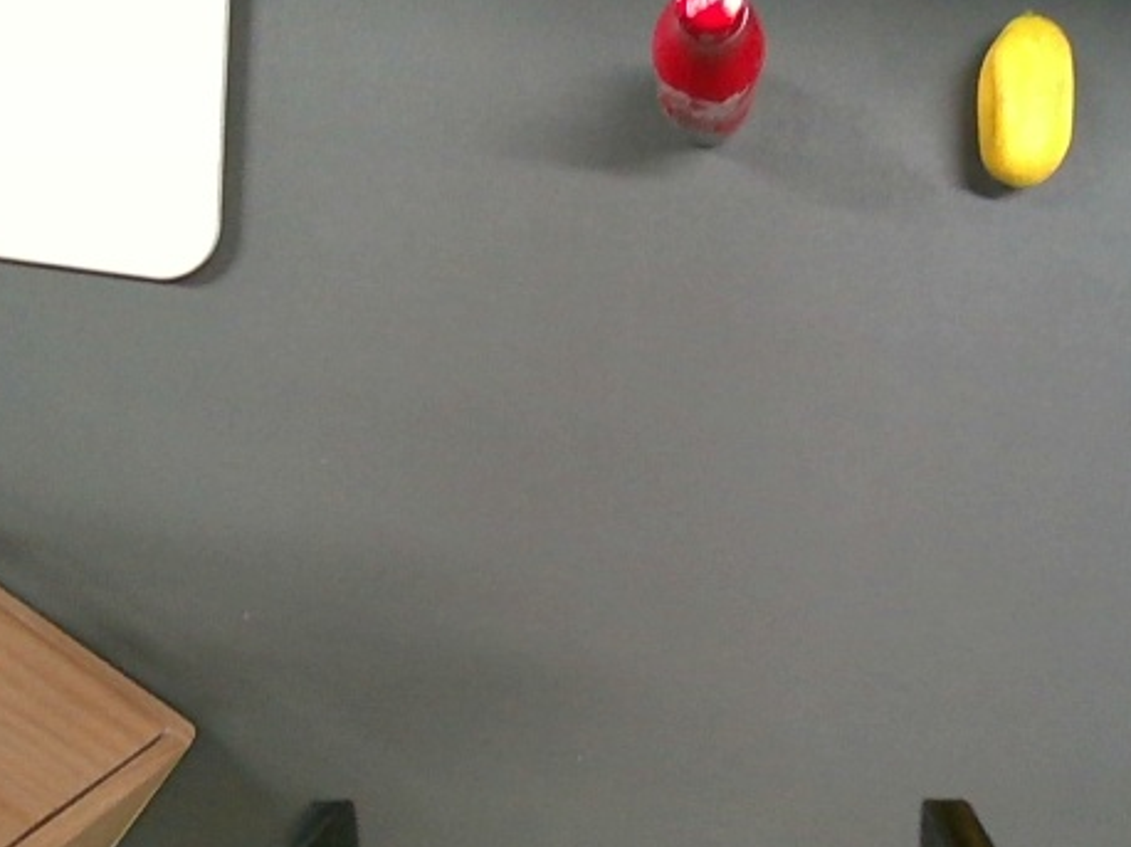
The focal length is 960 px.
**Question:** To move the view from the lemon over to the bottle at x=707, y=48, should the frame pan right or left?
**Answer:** Left.

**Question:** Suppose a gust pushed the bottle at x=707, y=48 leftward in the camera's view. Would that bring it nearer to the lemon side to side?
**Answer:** No.

